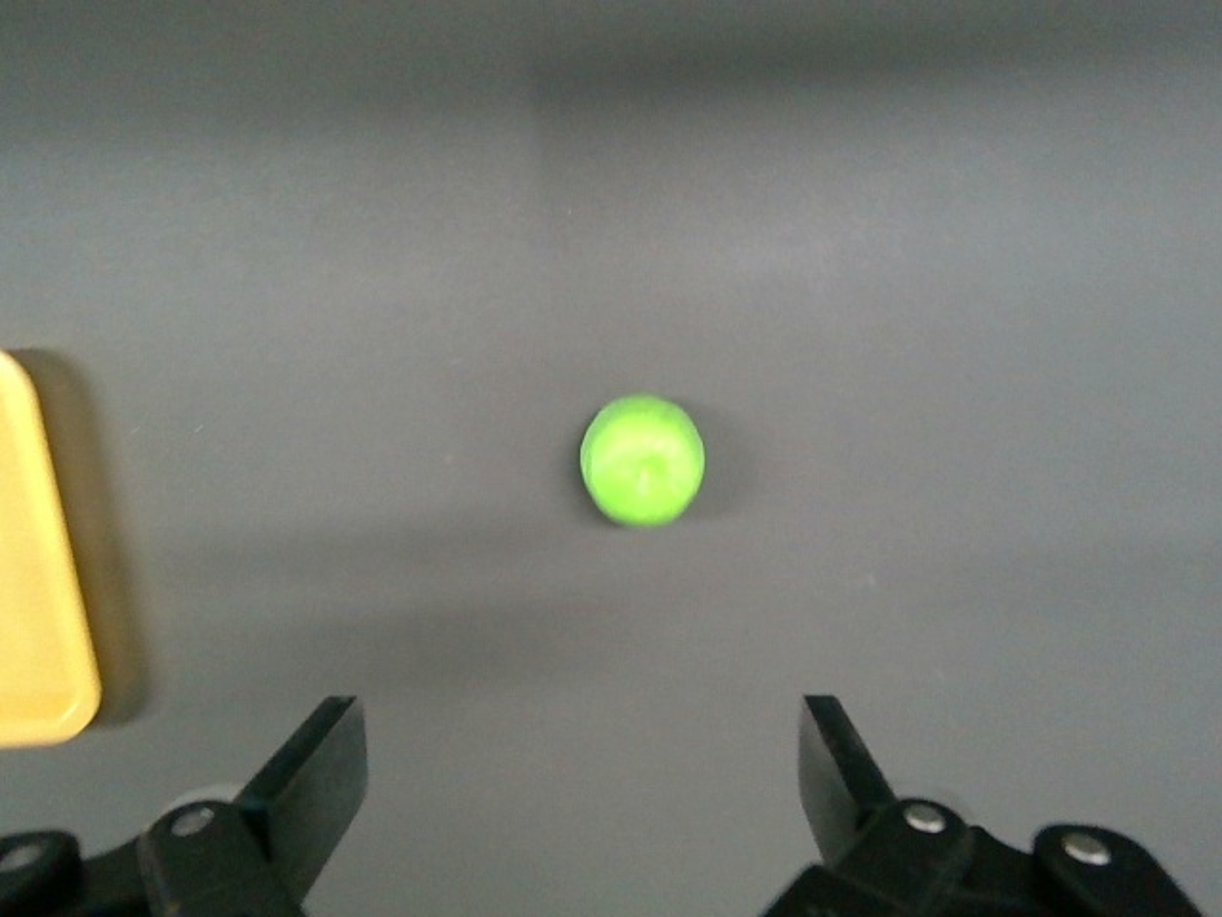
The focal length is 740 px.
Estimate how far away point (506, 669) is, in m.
0.510
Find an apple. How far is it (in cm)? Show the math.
Position in the image: (646, 463)
Endpoints: (642, 396), (642, 526)
Apparent size = 526 - 396 = 130 px
Actual size ≈ 7.7 cm
Depth = focal length · actual size / apparent size = 740 · 7.7 / 130 = 43.8 cm
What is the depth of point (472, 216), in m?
0.459
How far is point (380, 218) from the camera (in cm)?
46.0
